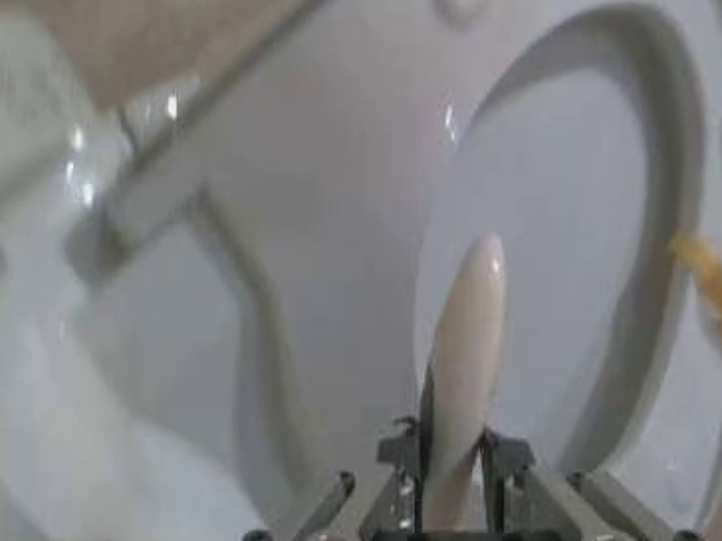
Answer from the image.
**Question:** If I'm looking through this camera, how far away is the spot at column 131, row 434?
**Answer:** 34.4 cm

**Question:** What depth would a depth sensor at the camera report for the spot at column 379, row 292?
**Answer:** 34.3 cm

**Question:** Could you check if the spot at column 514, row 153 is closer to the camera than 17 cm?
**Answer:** no

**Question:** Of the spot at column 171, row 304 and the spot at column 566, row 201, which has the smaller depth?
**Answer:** the spot at column 171, row 304

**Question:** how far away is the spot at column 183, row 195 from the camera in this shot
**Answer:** 33.4 cm

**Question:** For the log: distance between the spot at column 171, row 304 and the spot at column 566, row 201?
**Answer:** 24.9 cm

